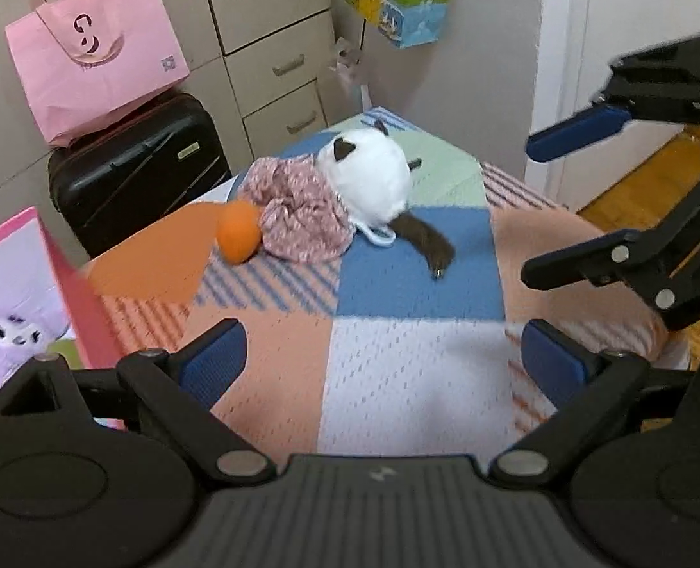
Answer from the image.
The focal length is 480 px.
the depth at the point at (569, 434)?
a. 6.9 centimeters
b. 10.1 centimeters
a.
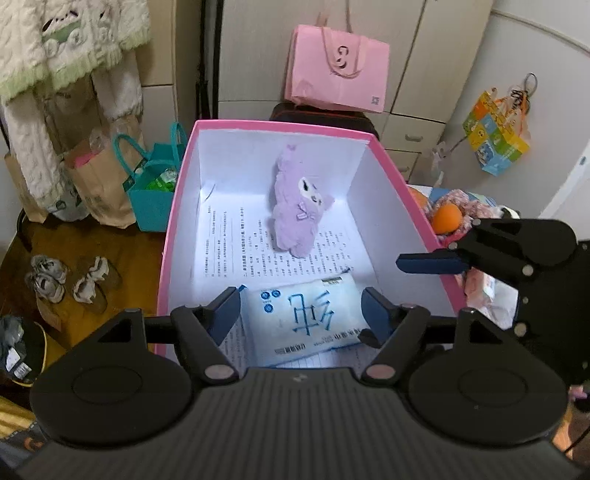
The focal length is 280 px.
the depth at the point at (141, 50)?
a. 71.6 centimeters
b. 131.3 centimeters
a.
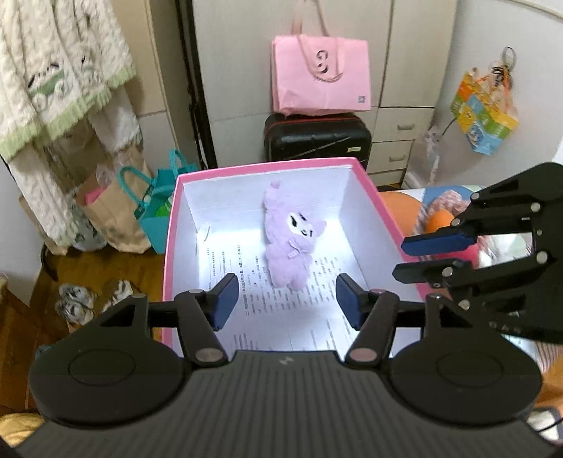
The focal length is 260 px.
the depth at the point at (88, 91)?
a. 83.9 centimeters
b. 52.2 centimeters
b.
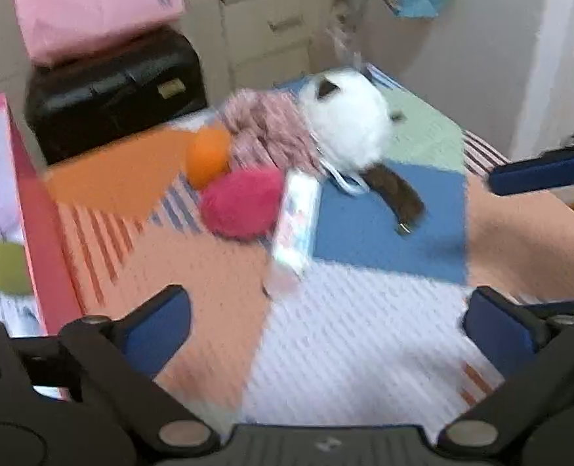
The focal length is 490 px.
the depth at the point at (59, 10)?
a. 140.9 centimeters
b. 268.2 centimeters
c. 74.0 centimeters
c.
